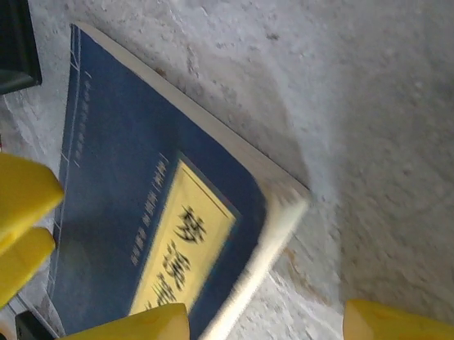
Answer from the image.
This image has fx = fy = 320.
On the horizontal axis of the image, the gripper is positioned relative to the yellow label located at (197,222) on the right.
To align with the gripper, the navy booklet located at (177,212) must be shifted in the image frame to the right.
